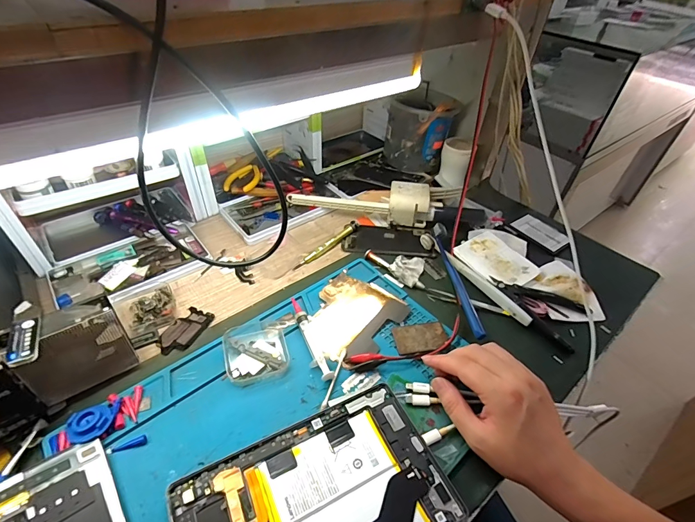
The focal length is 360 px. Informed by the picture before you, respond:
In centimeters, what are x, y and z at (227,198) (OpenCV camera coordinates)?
(-20.2, -10.6, 61.0)

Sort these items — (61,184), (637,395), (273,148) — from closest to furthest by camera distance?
(61,184) < (273,148) < (637,395)

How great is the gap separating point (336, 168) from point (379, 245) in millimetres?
230

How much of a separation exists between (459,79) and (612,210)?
2.22 meters

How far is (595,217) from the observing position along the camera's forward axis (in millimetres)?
2290

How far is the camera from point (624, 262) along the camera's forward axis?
1.794ft

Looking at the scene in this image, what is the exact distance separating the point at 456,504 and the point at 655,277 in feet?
1.50

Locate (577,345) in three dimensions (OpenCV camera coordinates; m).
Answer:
(0.265, 0.097, 0.416)

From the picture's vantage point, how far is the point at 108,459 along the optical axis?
0.30 meters

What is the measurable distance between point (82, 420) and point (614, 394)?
1481 millimetres

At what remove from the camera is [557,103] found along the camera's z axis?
1.17m

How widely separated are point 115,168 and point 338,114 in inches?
18.67

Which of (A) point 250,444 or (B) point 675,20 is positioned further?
(B) point 675,20

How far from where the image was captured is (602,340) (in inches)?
17.02

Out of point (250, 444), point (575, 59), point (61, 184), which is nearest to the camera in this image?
point (250, 444)

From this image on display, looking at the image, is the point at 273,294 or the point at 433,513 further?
the point at 273,294

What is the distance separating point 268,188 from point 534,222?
43.7cm

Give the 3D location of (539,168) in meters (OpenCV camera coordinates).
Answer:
(0.622, -0.301, 1.173)

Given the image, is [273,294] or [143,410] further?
[273,294]

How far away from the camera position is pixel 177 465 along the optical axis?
30.8cm

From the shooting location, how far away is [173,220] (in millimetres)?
530

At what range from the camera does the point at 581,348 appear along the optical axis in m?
0.41

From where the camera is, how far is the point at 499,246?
1.735 ft
